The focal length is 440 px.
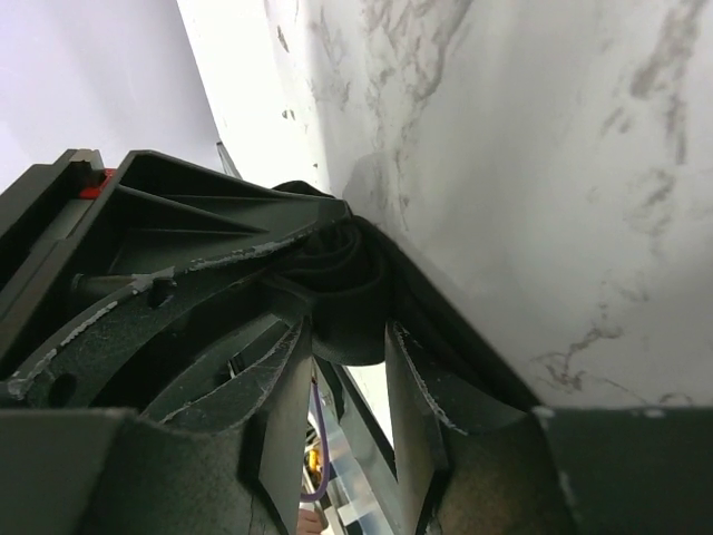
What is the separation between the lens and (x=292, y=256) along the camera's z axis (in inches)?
5.75

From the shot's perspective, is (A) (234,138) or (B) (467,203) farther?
(A) (234,138)

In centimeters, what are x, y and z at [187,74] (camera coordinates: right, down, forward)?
(-20.5, -23.9, 53.1)

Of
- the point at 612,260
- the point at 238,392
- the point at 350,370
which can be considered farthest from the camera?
the point at 350,370

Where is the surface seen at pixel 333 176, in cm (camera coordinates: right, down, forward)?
(-0.8, -3.7, 17.6)

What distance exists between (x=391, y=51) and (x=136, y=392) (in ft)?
0.39

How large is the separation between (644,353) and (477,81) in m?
0.05

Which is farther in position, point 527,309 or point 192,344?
point 192,344

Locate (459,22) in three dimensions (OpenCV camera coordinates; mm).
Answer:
(19, -43, 76)

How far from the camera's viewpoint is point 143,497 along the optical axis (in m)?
0.04

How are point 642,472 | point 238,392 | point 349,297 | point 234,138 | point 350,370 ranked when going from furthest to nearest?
point 234,138 > point 350,370 > point 349,297 > point 238,392 > point 642,472

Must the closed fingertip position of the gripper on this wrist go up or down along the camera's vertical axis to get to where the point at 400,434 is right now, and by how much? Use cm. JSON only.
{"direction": "down", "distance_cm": 2.1}

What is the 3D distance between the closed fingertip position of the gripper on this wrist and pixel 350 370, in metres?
0.17

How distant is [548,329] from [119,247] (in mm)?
123

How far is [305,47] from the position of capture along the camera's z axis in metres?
0.15

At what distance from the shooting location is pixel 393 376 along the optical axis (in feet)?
0.41

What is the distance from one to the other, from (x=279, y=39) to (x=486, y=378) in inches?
5.93

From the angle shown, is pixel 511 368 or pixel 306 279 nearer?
pixel 511 368

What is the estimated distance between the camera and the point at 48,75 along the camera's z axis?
0.47 meters

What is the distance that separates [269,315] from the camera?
0.505ft

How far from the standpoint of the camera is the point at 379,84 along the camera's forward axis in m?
0.11

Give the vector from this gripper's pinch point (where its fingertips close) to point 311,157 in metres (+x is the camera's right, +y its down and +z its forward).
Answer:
(-0.017, -0.071, 0.048)

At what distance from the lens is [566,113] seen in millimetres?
63

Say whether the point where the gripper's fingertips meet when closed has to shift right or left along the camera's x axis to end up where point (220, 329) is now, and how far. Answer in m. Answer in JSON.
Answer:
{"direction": "left", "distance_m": 0.043}

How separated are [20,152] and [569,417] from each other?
63.4 cm

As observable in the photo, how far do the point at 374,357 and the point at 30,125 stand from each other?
0.54 metres

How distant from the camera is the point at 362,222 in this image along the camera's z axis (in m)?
0.16
